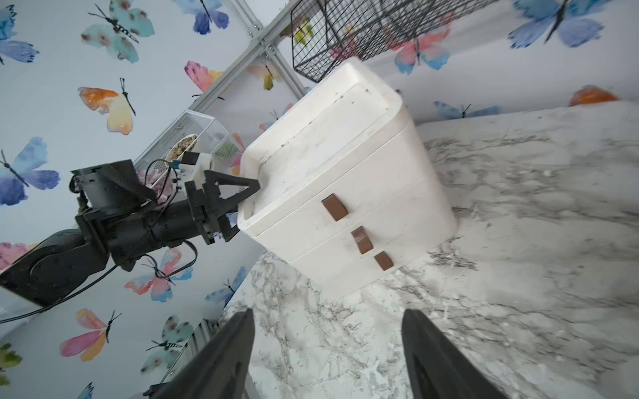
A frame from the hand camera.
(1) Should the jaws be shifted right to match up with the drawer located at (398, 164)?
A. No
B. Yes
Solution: B
